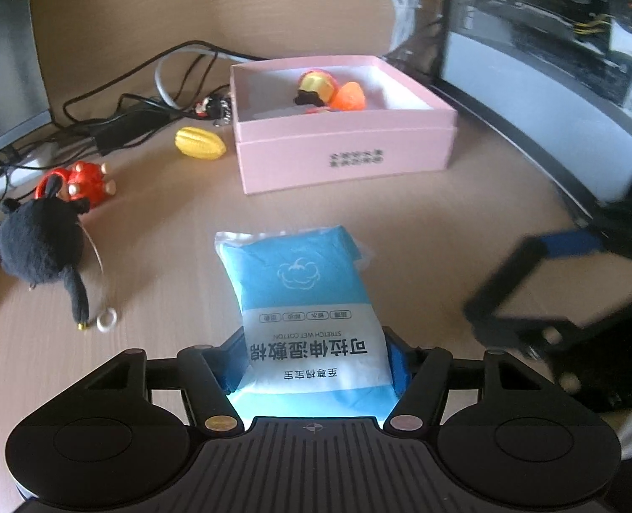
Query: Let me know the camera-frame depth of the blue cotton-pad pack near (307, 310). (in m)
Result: approximately 0.130 metres
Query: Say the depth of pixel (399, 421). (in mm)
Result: approximately 60 millimetres
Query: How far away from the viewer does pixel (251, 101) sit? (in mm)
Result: approximately 364 millimetres
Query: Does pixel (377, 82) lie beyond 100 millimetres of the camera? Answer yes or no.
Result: yes
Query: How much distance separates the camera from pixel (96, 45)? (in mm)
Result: approximately 277 millimetres
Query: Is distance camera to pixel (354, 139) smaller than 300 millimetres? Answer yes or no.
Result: yes
